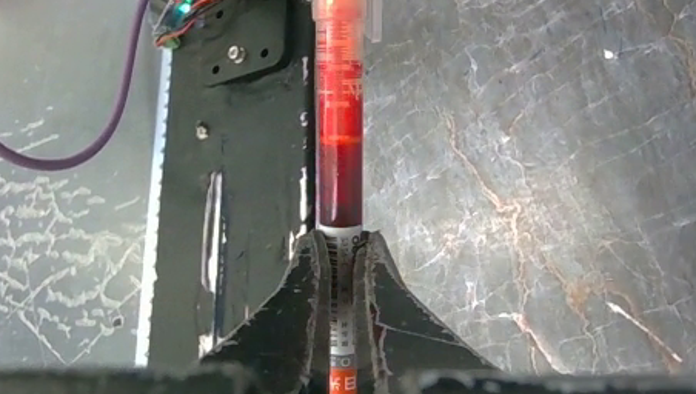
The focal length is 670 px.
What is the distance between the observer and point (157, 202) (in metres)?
0.431

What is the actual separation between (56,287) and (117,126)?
120 mm

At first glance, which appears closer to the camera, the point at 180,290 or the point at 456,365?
the point at 456,365

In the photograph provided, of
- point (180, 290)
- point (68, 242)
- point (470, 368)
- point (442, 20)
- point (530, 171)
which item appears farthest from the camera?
point (68, 242)

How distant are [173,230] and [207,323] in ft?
0.222

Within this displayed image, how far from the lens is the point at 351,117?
140mm

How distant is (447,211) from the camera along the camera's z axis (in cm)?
31.8

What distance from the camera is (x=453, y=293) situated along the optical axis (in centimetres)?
30.7

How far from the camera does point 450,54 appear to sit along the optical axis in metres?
0.337

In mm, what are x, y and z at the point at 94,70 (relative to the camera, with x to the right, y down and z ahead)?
(-195, -98, 510)

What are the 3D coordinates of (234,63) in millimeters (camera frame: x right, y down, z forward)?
(-70, -83, 411)

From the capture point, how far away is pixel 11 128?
21.96 inches

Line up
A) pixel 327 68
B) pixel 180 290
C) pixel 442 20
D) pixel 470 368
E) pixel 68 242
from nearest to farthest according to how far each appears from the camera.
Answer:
pixel 470 368 < pixel 327 68 < pixel 442 20 < pixel 180 290 < pixel 68 242

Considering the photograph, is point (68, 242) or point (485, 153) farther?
point (68, 242)

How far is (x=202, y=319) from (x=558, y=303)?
0.204 m

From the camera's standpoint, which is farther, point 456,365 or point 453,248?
point 453,248

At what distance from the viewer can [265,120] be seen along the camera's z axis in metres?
0.396

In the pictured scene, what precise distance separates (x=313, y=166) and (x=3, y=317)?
287mm

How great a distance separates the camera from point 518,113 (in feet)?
1.014

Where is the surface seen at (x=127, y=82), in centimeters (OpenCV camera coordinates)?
(-15.7, -8.2, 47.2)

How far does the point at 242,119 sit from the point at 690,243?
256 millimetres

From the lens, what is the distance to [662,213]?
265 mm

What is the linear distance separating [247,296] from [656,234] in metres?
0.215
